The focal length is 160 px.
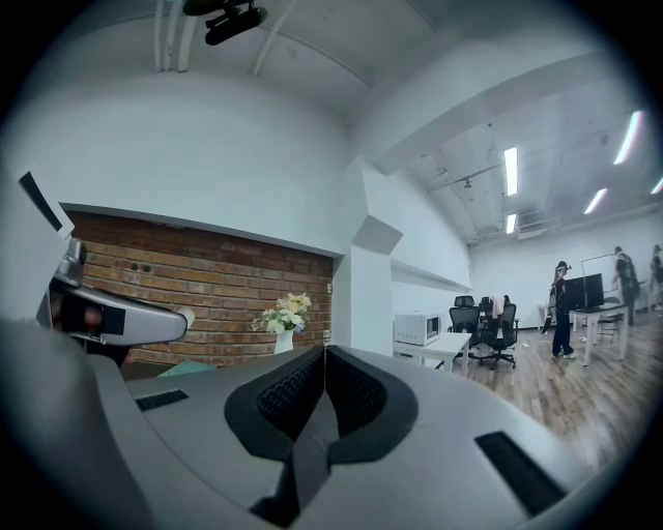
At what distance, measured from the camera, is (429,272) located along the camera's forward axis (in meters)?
1.661

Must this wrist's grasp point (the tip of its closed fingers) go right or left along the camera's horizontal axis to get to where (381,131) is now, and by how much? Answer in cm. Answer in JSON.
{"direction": "right", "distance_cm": 38.6}

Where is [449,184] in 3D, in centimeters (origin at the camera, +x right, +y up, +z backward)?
(193.4, 135.2, -196.0)

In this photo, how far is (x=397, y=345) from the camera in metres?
1.123

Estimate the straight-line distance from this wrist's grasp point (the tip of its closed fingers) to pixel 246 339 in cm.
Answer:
73.1

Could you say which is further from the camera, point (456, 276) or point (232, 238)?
point (456, 276)

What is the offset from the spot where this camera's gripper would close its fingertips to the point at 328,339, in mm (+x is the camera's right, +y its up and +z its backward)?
(14, -377, -815)

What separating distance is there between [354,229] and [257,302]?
64.8cm

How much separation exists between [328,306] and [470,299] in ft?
7.709

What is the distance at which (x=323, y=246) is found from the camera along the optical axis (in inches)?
32.93

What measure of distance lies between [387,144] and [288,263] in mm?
987

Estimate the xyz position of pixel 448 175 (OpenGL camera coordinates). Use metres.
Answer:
(1.817, 1.422, -1.821)

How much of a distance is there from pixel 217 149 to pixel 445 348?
1.830 m

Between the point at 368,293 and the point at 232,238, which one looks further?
the point at 368,293

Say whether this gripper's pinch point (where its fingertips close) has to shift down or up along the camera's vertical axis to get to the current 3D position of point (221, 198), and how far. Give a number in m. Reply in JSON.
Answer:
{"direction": "up", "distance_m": 0.361}

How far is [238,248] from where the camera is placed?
704mm

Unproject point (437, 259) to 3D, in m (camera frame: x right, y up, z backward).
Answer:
(1.506, 0.138, -1.895)

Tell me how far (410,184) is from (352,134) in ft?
3.844

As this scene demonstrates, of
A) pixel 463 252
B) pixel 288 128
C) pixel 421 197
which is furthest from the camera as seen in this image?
pixel 463 252

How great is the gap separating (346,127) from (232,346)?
1.923m

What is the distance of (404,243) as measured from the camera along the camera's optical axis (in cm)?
138.0

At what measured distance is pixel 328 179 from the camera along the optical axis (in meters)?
0.942

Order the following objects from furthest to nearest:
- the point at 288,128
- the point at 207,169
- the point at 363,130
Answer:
1. the point at 363,130
2. the point at 288,128
3. the point at 207,169

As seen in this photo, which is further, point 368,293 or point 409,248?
point 409,248

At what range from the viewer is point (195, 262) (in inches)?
22.90

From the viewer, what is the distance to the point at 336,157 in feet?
3.364

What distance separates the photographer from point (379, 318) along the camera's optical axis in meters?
0.930
